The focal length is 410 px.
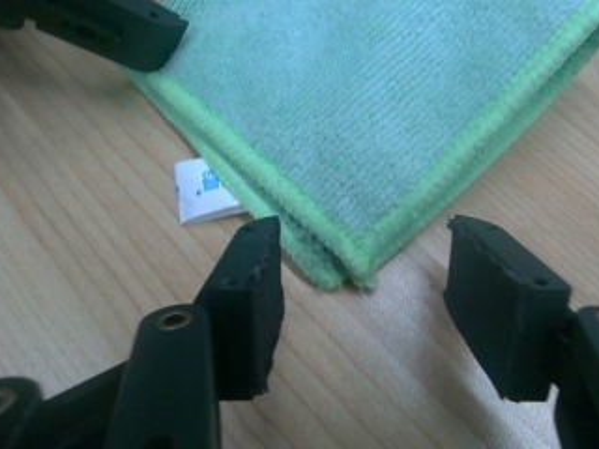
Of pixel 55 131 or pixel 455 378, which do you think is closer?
pixel 455 378

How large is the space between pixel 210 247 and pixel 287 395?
0.161ft

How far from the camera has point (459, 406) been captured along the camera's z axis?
10.0cm

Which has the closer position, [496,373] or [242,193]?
[496,373]

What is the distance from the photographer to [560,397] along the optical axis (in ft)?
0.211

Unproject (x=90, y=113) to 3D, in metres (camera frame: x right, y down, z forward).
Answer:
(-0.077, -0.041, 0.156)

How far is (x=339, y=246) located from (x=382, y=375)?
1.42 inches

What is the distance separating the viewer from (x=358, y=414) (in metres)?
0.103

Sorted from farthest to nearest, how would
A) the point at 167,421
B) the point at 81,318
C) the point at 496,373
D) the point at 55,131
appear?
the point at 55,131 → the point at 81,318 → the point at 496,373 → the point at 167,421

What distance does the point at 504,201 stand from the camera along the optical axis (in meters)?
0.121

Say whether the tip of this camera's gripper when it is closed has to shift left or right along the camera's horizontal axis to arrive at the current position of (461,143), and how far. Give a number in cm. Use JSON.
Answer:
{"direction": "right", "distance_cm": 2.7}

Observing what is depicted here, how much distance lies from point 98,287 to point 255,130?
0.067 metres

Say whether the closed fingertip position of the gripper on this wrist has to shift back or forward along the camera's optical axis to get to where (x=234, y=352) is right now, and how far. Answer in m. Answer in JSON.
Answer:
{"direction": "back", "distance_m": 0.040}

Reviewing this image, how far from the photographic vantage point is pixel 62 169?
5.78 inches

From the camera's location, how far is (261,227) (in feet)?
0.292

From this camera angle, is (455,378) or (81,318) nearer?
(455,378)

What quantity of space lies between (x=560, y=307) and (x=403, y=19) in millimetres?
96

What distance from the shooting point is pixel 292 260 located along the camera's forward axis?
0.399 feet

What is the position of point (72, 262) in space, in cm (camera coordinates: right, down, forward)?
(-7.0, 1.2, 13.1)

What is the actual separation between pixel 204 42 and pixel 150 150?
0.139ft

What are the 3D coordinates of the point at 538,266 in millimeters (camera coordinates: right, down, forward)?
(42, 7, 69)

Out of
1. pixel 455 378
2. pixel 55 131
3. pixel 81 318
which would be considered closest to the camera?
pixel 455 378

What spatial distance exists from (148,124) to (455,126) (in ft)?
0.346

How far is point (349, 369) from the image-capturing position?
0.107 m

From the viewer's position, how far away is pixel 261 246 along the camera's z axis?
3.20 inches

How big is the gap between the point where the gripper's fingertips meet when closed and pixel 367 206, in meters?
0.012

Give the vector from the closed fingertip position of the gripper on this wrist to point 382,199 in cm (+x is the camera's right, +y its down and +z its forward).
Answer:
(0.6, -1.4, 0.2)
